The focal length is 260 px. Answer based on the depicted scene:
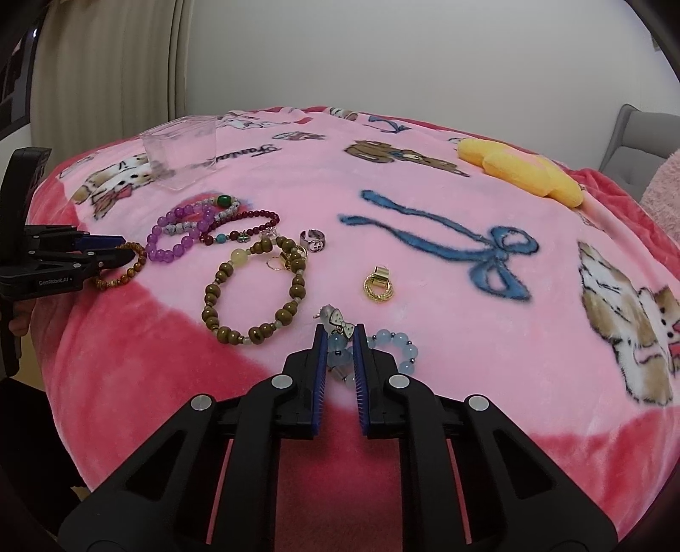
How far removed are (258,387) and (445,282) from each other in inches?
5.32

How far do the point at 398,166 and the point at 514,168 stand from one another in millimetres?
255

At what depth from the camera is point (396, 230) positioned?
0.215 meters

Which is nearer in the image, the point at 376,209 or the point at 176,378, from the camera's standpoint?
the point at 176,378

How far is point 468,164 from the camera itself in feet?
1.562

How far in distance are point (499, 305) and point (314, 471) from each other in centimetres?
14.3

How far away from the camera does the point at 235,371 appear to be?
0.114 m

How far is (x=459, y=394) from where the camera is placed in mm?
106

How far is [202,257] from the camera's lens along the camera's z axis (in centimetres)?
17.2

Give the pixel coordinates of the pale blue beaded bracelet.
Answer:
[383, 337]

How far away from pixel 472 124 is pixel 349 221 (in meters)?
1.217

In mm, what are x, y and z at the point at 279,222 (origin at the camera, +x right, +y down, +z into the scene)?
(-50, -39, 214)

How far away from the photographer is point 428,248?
0.194 meters

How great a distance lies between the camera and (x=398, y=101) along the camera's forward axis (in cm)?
111.6

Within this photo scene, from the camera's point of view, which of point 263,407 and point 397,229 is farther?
point 397,229

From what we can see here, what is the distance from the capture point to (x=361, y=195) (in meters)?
0.268

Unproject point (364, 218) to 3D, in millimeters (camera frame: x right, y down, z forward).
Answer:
(22, -45, 230)

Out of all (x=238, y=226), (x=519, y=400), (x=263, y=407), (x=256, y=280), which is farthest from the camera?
(x=238, y=226)
